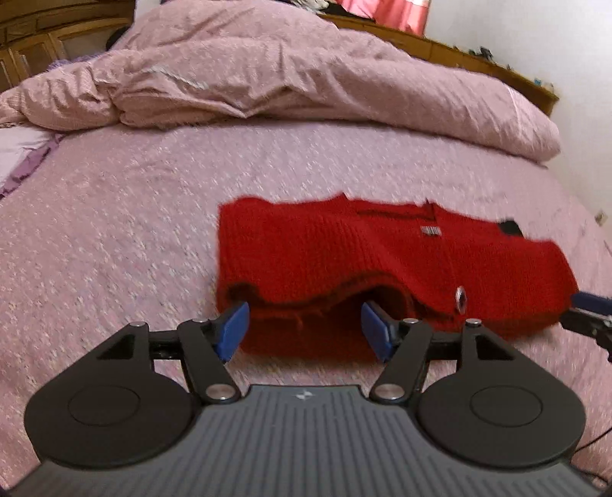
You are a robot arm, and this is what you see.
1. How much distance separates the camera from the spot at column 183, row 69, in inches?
Somewhere near 19.8 in.
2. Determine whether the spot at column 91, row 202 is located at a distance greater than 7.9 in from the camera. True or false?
True
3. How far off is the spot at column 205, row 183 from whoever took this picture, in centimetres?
It's about 40.6 cm away.
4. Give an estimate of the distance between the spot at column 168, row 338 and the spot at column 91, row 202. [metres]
0.390 m or so.
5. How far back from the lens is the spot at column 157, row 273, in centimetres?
It's 27.1 cm away.
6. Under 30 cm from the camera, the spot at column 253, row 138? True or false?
False
